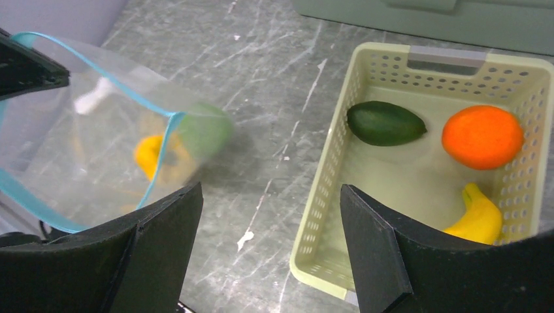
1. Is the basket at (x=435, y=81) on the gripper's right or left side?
From what I can see, right.
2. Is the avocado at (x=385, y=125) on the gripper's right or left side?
From what I can see, right.
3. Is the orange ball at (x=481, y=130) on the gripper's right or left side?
From what I can see, right.
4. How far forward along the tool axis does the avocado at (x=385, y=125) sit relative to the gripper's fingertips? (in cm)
Approximately 16.9 cm.
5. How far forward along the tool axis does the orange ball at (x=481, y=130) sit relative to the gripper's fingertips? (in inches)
Looks like 5.1 in.
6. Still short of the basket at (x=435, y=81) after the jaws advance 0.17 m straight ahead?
Yes
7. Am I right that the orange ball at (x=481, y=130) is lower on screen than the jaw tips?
No.
